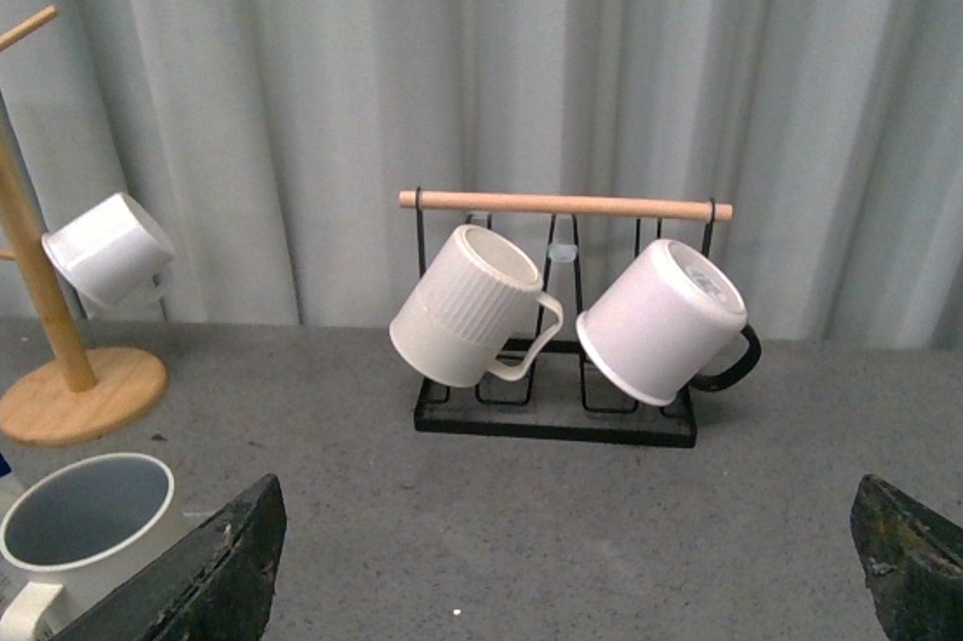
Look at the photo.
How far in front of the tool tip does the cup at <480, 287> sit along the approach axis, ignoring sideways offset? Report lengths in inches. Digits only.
14
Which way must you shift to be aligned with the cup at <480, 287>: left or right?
left
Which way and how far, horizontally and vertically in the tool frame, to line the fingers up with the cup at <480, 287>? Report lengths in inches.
1 left / 5 down
